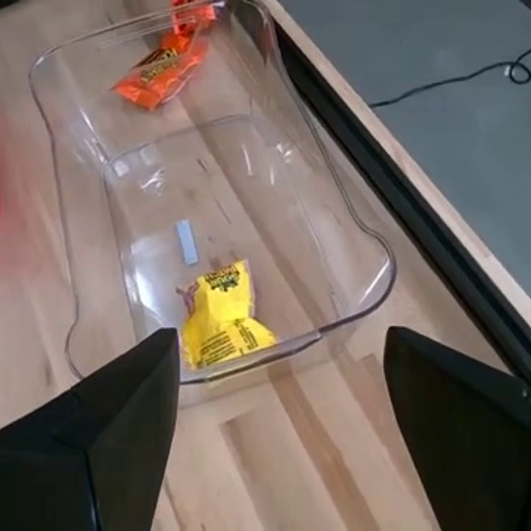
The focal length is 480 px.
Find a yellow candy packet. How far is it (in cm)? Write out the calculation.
Position in the image: (223, 331)
Endpoints: (203, 276), (234, 357)
Size in pixels = √((234 − 203)² + (357 − 276)²) = 87 px
Actual size ≈ 5.9 cm
Distance = focal length × actual size / size in pixels = 480 × 5.9 / 87 = 32.6 cm
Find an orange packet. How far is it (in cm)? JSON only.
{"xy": [151, 83], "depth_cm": 43.4}
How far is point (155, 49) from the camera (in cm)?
47.5
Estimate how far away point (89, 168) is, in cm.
41.8
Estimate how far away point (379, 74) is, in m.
1.58
